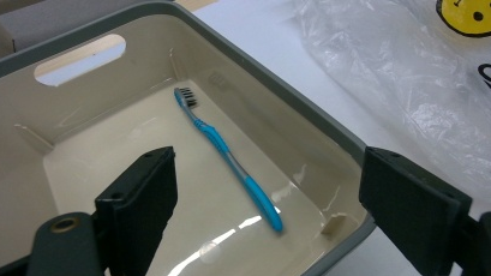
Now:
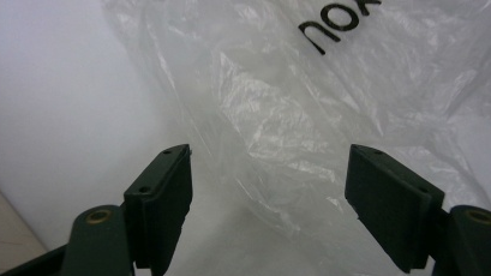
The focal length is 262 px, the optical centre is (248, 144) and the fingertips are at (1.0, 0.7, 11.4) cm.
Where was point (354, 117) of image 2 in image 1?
out of view
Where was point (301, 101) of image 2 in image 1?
[474, 122]
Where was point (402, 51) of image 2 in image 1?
out of view
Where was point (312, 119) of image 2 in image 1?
[483, 134]
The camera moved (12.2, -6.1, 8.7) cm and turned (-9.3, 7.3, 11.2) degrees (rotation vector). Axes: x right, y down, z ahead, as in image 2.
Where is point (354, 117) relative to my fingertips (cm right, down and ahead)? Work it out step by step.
In image 1: out of view, so can't triangulate
Depth ≈ 16.3 cm
Right of the camera = (x - centre x) * depth / focal length = (354 - 248) * 16.3 / 262 = 6.6 cm
Down from the camera = (y - centre y) * depth / focal length = (117 - 144) * 16.3 / 262 = -1.7 cm
Offset = (right, down, depth) - fingertips = (6.6, -1.7, 16.3) - (1.0, 0.7, 11.4) = (5.6, -2.4, 4.9) cm
Between the fingers? no
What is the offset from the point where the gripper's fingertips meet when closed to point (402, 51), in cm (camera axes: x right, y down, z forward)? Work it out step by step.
In image 1: out of view, so can't triangulate
Depth ≈ 18.1 cm
Right of the camera ≈ 10.8 cm
Down from the camera ≈ -6.6 cm
Offset = (right, down, depth) - fingertips = (10.8, -6.6, 18.1) - (1.0, 0.7, 11.4) = (9.8, -7.3, 6.7) cm
Between the fingers? no
